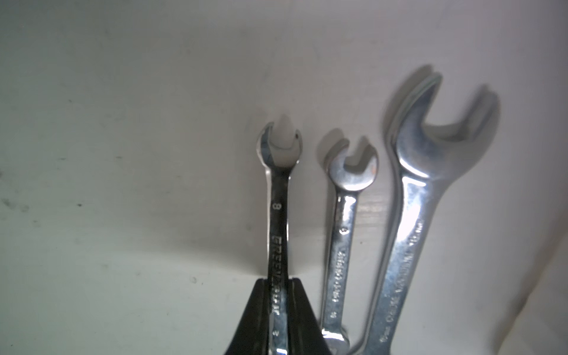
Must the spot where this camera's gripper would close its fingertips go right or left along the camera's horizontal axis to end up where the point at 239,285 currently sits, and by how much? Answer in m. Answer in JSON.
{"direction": "left", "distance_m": 0.023}

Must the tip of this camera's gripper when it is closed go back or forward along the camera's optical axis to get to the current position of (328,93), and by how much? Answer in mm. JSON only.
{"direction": "back", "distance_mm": 25}

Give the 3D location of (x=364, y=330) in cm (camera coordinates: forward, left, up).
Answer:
(11.5, -4.8, -8.4)

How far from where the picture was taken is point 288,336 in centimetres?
8.4

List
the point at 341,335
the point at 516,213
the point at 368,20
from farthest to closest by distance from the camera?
1. the point at 341,335
2. the point at 516,213
3. the point at 368,20

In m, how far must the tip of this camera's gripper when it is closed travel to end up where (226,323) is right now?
0.052

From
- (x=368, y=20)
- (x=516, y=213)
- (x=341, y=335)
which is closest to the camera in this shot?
(x=368, y=20)

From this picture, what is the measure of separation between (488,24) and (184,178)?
11.6 cm

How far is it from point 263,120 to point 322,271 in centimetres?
7.5

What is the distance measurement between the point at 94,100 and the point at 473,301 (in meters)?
0.192

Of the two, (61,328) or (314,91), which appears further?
(61,328)

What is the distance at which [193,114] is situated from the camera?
0.075 meters

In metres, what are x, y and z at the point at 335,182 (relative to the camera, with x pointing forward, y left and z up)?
(0.080, -0.022, -0.003)

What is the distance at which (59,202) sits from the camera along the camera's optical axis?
0.092 m

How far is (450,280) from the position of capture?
98 millimetres

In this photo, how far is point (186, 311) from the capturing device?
11.6cm

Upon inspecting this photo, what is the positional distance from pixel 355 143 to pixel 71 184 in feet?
0.406

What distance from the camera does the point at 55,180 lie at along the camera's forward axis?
0.289 feet

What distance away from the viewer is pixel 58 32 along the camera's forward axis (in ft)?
0.221

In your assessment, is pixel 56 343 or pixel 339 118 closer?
pixel 339 118

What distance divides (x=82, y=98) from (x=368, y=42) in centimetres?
10.5

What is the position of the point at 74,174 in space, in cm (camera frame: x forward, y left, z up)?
(8.7, 9.0, 0.0)

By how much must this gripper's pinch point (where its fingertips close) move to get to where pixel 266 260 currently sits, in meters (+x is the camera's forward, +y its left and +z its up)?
(0.005, 0.008, 0.010)

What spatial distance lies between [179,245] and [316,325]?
0.236ft

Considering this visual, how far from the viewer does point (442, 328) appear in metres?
0.110

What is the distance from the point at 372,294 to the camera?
0.104 meters

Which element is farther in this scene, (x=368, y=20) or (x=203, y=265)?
(x=203, y=265)
